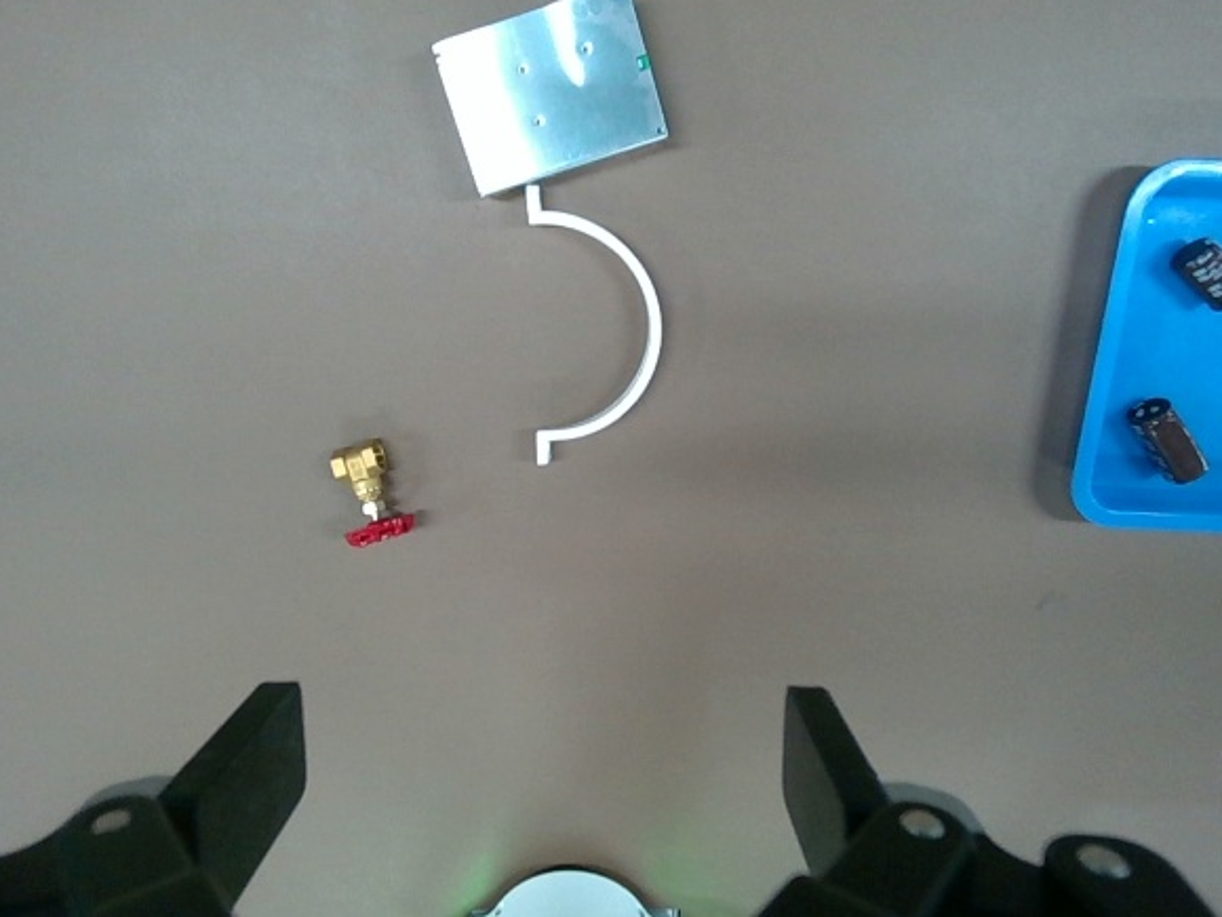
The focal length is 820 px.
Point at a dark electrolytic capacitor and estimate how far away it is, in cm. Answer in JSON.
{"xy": [1166, 439], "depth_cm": 59.2}
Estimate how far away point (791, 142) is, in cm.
56.8
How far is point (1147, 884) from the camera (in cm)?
9.1
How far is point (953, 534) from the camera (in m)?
0.640
